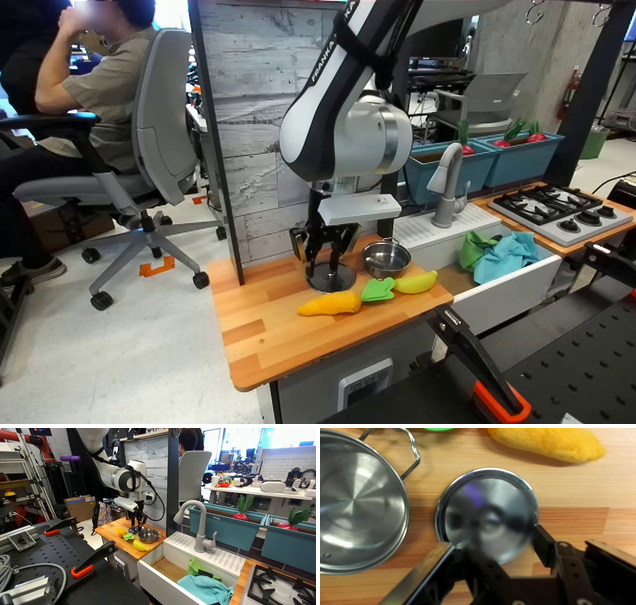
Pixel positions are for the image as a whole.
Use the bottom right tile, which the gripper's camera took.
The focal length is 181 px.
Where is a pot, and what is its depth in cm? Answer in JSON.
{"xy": [357, 502], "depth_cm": 14.5}
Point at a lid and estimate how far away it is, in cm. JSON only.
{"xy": [490, 499], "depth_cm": 16.2}
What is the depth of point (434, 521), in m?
0.163
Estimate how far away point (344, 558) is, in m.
0.142
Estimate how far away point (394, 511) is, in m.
0.149
